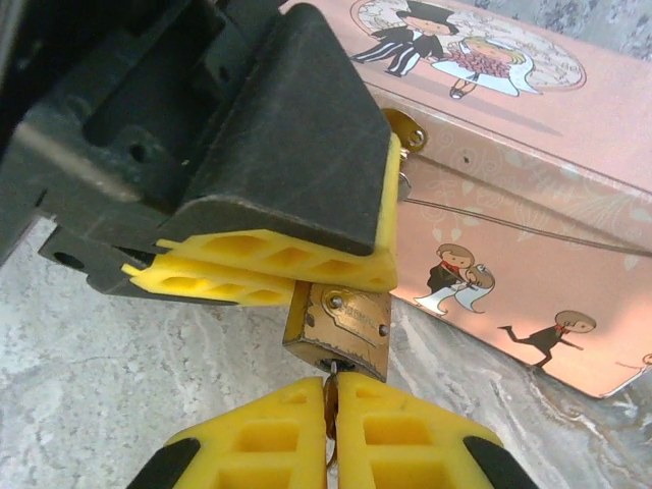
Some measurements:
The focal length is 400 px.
closer: the point at <534, 187> or the point at <373, 62> ... The point at <534, 187>.
depth to the point at <321, 66> ... 8 centimeters.
d_depth(the point at <532, 60>, the point at <576, 409>) ... 3 centimeters.
the point at <2, 288> z-depth ... 15 centimeters.
estimated depth of the point at <549, 308> ... 15 centimeters.
real distance the point at <532, 60> to the point at <576, 409> ... 15 centimeters.
